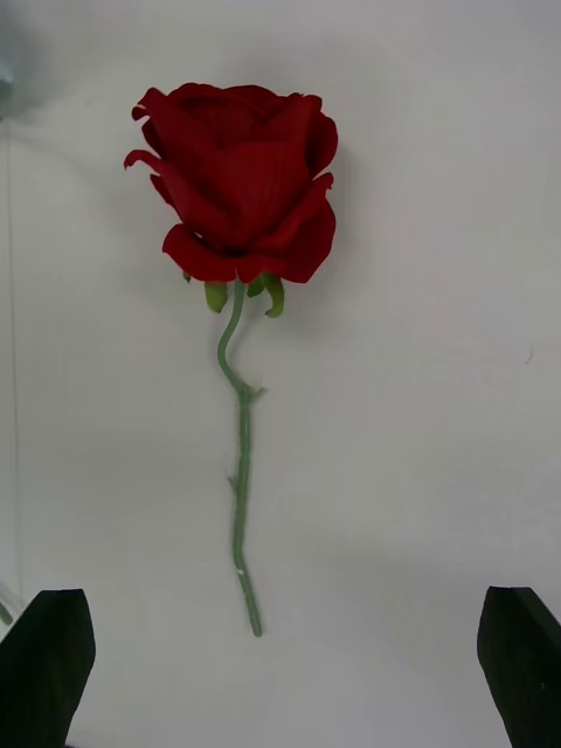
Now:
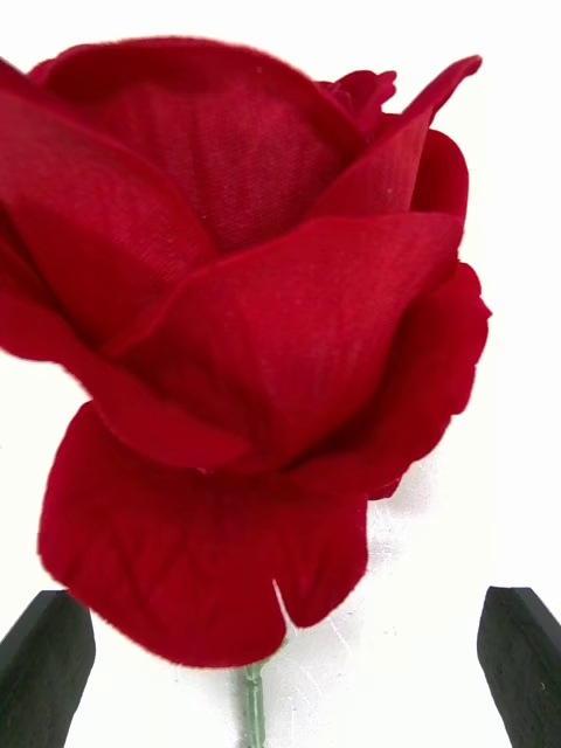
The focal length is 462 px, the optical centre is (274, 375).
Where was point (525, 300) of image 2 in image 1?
[389, 199]
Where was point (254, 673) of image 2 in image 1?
[247, 404]
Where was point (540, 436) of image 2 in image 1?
[398, 274]
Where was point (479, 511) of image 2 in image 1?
[367, 315]
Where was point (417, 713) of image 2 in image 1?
[334, 439]
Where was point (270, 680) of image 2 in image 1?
[255, 409]
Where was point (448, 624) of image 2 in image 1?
[350, 382]
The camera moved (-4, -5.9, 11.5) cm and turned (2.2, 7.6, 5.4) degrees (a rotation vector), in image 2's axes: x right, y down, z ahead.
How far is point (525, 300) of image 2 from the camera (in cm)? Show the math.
Same point in image 1: (389, 199)
Lens distortion: small
With the camera's turn undone = (389, 199) rotated by (-2.2, -7.6, -5.4) degrees = (309, 216)
Shift in x = 309 - 525 = -216 px
Pixels from centre = 309 - 274 = 35 px
Depth = (focal length × move right - pixels from centre × move ahead) / shift = (462 × (-4) - 35 × 11.5) / (-216) = (-1848 - 402.5) / (-216) = -2250.5 / (-216) = 10.4 cm
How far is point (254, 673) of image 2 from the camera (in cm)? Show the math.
Same point in image 1: (247, 404)
Lens distortion: small
With the camera's turn undone = (247, 404) rotated by (-2.2, -7.6, -5.4) degrees = (188, 428)
Shift in y = 428 - 673 = -245 px
Pixels from centre = 428 - 375 = 53 px
Depth = (focal length × move down - pixels from centre × move ahead) / shift = (462 × (-5.9) - 53 × 11.5) / (-245) = (-2725.8 - 609.5) / (-245) = -3335.3 / (-245) = 13.6 cm
